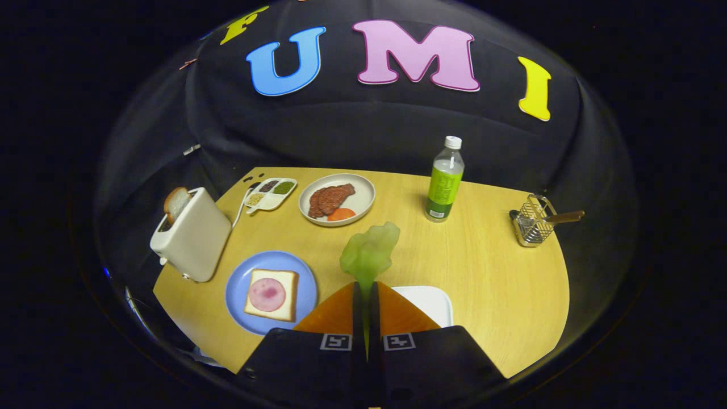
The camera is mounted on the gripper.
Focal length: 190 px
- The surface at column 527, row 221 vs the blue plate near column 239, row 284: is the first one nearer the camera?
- no
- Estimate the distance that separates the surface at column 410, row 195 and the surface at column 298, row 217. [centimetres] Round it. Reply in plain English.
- ~31 centimetres
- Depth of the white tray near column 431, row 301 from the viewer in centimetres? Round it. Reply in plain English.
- It's 27 centimetres away.
